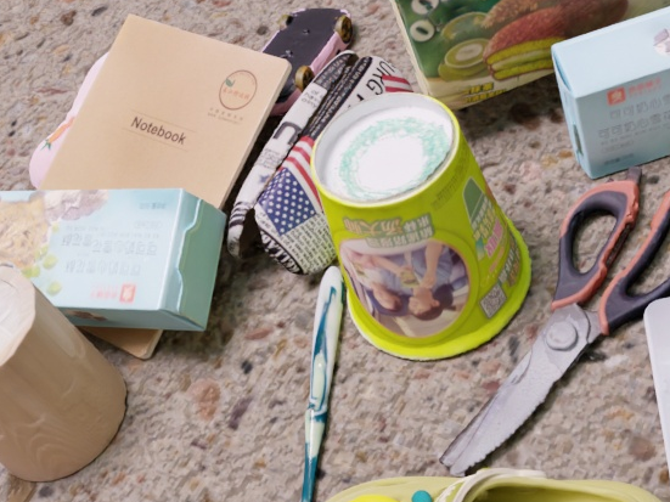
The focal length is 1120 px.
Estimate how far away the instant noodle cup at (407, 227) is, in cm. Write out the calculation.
Endpoints: (384, 94), (453, 357)
Real span ≈ 15.0 cm
Apparent span = √((453 - 384)² + (357 - 94)²) = 272 px
Depth = focal length × real span / apparent span = 1120 × 15.0 / 272 = 61.8 cm
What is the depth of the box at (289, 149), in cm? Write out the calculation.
Endpoints: (377, 56), (281, 265)
Real span ≈ 14.6 cm
Apparent span = √((377 - 281)² + (265 - 56)²) = 230 px
Depth = focal length × real span / apparent span = 1120 × 14.6 / 230 = 71.1 cm
